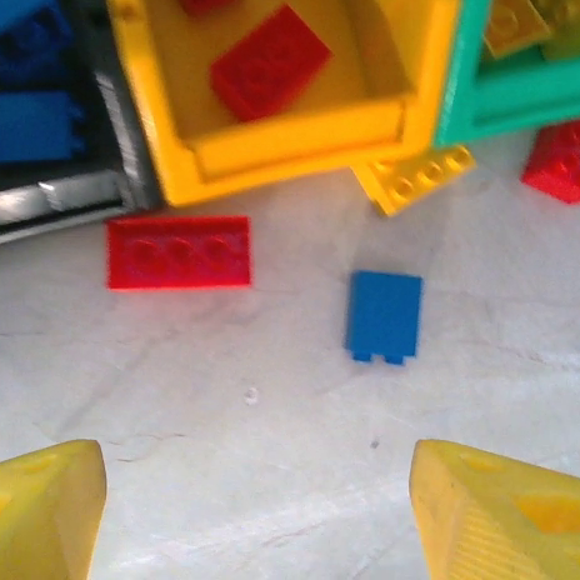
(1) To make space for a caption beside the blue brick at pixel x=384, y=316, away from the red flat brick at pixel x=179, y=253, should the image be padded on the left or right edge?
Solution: right
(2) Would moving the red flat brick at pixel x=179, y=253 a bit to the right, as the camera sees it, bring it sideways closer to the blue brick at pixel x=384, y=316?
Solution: yes
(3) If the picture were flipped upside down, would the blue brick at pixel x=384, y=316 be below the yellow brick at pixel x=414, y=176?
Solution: no
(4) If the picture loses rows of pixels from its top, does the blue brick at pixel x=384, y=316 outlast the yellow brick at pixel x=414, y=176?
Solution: yes
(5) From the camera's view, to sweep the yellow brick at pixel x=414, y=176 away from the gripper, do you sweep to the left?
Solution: no
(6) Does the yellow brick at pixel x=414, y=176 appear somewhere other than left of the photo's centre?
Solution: yes
